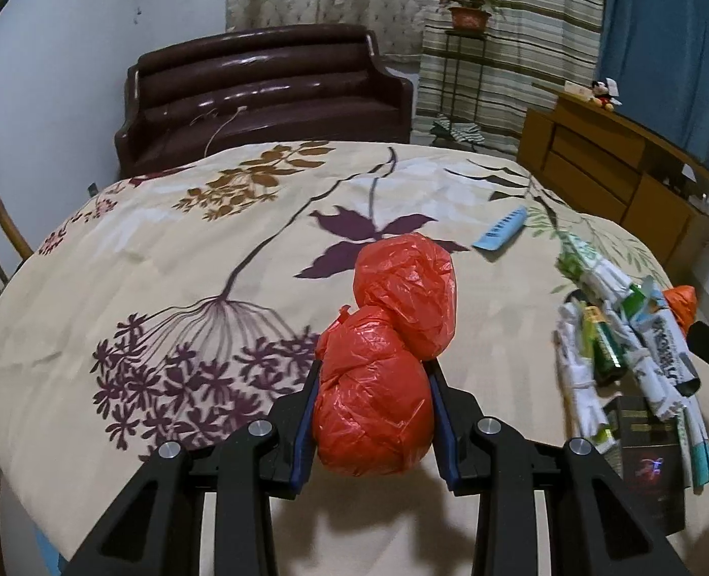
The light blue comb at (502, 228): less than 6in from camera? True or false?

False

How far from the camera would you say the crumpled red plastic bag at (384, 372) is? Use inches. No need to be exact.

3in, roughly.

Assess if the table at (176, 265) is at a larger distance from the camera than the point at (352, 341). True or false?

True

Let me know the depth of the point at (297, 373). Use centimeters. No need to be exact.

Its depth is about 16cm.

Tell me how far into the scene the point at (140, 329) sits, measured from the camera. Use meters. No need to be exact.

Around 0.17m.

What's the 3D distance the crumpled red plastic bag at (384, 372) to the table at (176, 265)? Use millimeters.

Looks like 206mm.

